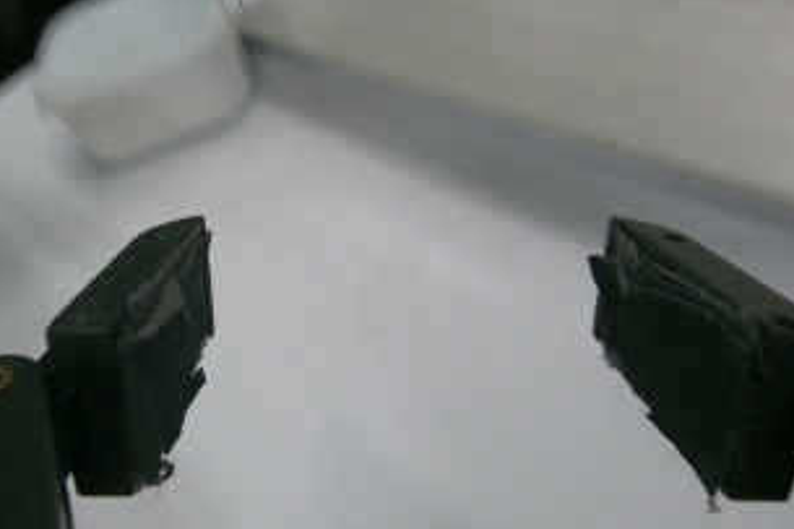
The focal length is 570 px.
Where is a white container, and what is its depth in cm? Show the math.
Position in the image: (139, 58)
Edges: (42, 103), (233, 26)
Span in the image = √((233 − 42)² + (103 − 26)²) = 206 px
Actual span ≈ 12.0 cm
Depth = focal length × actual span / span in the image = 570 × 12.0 / 206 = 33.2 cm
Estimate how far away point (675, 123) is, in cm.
25.5
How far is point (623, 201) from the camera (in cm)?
25.7
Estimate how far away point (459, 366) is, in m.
0.231
